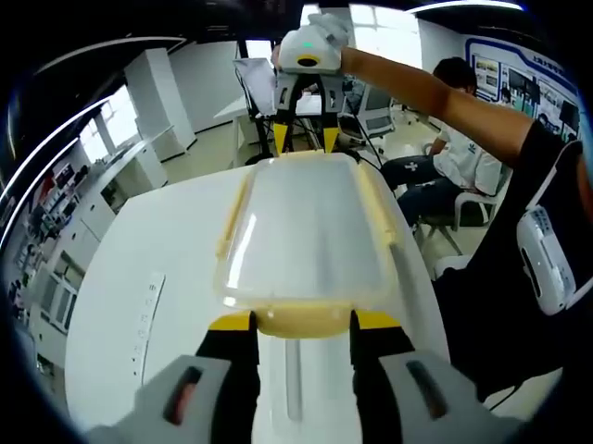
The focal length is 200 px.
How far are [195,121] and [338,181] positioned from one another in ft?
17.121

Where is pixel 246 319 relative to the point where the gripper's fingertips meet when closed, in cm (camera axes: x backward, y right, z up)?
(3.3, -2.6, -0.2)

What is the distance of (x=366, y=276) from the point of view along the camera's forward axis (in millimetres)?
136

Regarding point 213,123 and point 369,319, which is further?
point 213,123

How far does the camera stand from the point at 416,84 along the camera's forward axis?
0.237 meters

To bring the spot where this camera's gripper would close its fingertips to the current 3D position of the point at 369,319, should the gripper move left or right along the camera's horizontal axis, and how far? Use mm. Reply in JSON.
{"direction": "right", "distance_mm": 38}

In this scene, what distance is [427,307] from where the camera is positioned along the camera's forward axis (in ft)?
0.834

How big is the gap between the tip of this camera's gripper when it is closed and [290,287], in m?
0.016

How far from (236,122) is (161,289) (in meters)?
2.094

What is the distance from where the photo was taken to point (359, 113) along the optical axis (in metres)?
1.384

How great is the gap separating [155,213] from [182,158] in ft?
10.932

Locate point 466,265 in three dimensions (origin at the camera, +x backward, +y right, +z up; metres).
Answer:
(-0.447, 0.532, -0.141)

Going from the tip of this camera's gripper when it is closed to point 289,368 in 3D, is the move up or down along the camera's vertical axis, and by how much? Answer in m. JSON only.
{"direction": "down", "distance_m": 0.170}

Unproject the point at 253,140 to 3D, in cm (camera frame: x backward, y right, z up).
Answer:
(-256.3, -68.1, 116.0)

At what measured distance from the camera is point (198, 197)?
0.589 metres

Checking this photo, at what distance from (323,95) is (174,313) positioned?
18.77 inches

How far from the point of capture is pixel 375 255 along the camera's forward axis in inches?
5.79

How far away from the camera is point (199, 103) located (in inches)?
142.53

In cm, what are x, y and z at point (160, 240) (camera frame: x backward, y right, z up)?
(-47.6, -42.3, -5.6)

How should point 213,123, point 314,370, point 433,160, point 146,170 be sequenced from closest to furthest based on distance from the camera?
point 314,370
point 433,160
point 146,170
point 213,123

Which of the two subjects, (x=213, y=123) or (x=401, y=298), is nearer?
(x=401, y=298)

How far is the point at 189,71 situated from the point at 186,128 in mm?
1552

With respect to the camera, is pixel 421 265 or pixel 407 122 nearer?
pixel 421 265

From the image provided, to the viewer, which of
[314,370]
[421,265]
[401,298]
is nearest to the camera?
[314,370]

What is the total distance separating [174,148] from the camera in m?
3.156

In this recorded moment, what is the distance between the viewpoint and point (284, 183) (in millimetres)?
214

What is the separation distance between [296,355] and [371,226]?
0.738ft
